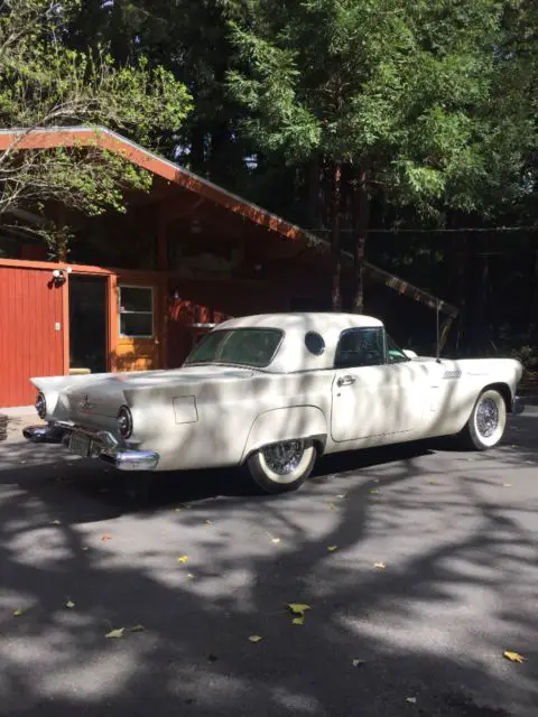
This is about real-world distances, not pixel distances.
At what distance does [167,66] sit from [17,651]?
735 inches

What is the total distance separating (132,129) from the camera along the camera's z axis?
10398mm

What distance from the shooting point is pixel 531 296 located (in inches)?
938

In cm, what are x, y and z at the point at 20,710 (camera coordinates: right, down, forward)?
(-101, 143, 268)

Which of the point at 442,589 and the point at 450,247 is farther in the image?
the point at 450,247

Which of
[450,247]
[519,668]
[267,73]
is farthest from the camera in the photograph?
[450,247]

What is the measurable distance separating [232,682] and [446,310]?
642 inches

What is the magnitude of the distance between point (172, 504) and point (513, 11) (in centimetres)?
1578

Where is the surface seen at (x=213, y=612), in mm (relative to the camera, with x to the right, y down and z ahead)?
(-304, 1389, 3613)

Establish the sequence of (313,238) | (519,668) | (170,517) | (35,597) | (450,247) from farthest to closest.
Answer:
(450,247), (313,238), (170,517), (35,597), (519,668)

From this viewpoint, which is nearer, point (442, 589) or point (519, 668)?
point (519, 668)

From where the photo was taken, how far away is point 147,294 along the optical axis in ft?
44.3

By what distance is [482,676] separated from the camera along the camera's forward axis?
2.93 meters

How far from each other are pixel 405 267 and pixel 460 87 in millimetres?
13165

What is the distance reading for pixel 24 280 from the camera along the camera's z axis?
11336mm

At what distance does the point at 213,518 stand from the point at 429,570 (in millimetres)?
1906

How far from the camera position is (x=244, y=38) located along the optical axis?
11.1m

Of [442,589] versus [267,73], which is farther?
[267,73]

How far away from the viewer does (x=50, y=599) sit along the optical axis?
12.4ft

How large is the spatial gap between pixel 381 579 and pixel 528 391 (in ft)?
40.5

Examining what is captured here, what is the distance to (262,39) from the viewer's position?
1194cm

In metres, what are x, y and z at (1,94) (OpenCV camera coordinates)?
(-3.40, -3.36, 8.41)

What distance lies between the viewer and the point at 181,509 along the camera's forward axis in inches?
223
